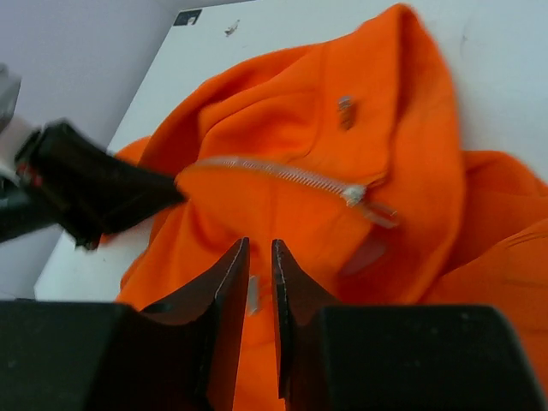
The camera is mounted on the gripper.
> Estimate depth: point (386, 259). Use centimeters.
That's 21.0 centimeters.
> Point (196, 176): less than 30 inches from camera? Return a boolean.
true
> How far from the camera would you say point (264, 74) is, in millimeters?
Depth: 335 millimeters.
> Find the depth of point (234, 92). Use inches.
Roughly 13.5 inches.
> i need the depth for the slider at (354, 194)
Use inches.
It's about 7.9 inches away.
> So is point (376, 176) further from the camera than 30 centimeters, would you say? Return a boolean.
false
